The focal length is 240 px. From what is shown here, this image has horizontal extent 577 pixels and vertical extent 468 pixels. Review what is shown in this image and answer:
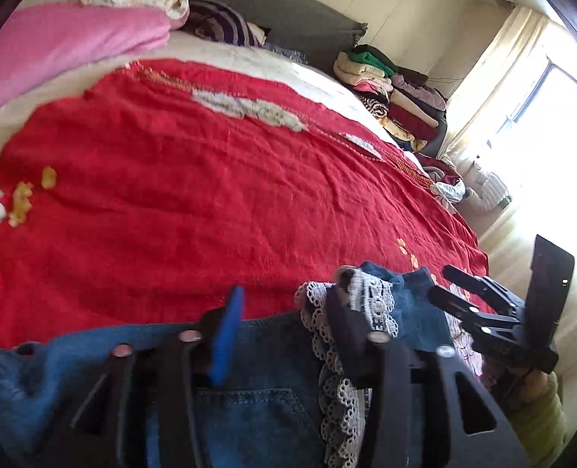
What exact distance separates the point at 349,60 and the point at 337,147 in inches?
64.84

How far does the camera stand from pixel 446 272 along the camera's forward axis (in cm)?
22.8

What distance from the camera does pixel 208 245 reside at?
0.154 metres

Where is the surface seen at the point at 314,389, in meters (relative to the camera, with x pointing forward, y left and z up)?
(0.106, -0.014, -0.084)

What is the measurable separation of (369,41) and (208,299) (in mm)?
2494

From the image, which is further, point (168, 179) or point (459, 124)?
point (459, 124)

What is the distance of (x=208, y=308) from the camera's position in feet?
0.421

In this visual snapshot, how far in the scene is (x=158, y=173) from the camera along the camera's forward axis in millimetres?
165

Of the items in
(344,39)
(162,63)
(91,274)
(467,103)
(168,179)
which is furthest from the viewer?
(344,39)

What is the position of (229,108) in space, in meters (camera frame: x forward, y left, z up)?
(0.302, 0.087, 0.184)

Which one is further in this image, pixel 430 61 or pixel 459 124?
pixel 430 61

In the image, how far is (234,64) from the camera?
0.614 m

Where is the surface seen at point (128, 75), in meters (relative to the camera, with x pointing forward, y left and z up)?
(0.244, 0.254, 0.254)

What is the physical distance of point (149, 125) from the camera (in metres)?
0.178

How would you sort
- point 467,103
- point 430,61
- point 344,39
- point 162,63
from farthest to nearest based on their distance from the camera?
point 430,61 → point 344,39 → point 467,103 → point 162,63

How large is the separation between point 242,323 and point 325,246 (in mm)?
114

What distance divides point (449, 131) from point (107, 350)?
2.105m

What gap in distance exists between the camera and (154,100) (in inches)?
8.74

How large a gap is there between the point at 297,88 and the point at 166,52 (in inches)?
17.91

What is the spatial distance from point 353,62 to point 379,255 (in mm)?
1790

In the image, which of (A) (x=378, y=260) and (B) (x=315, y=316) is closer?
(B) (x=315, y=316)

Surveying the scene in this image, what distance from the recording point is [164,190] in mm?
161

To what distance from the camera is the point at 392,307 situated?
15.3 centimetres
